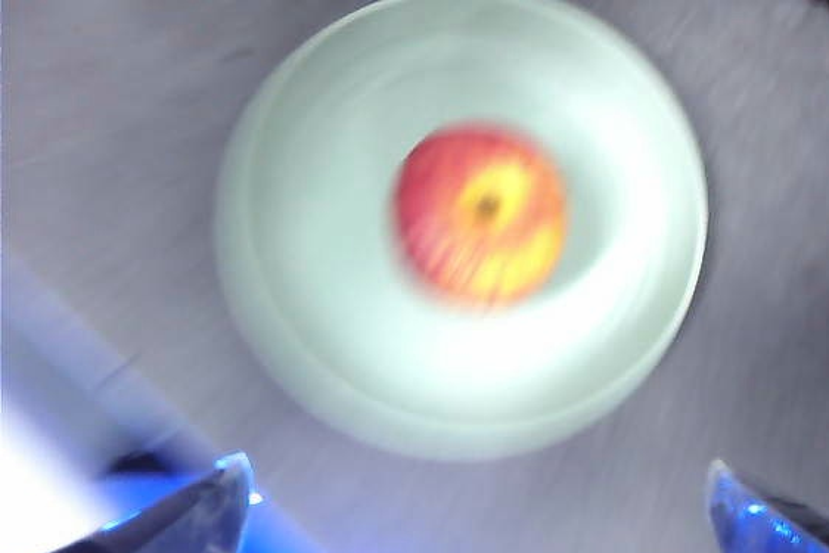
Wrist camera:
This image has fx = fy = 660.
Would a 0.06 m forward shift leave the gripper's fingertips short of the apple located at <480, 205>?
yep
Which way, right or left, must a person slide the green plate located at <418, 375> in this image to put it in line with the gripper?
right
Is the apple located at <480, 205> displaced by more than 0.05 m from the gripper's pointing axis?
nope
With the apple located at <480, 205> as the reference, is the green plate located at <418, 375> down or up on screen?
down
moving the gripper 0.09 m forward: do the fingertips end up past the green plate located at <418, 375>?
nope
